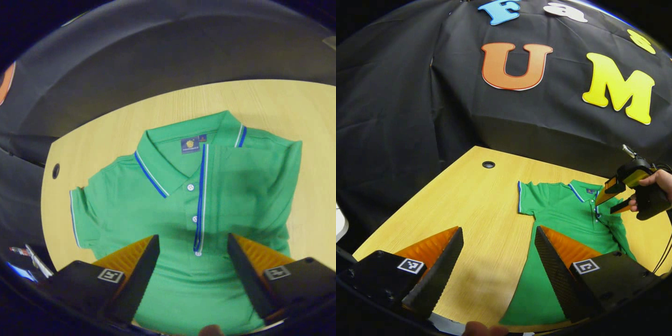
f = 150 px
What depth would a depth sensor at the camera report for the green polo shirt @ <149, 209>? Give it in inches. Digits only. 8.1
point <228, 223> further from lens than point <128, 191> No
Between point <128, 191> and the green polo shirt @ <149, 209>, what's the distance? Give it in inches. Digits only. 2.0
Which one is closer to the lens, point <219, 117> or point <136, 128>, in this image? point <219, 117>
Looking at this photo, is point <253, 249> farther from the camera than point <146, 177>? No
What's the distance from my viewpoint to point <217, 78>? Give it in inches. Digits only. 9.5
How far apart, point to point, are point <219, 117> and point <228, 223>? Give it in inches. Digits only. 6.9
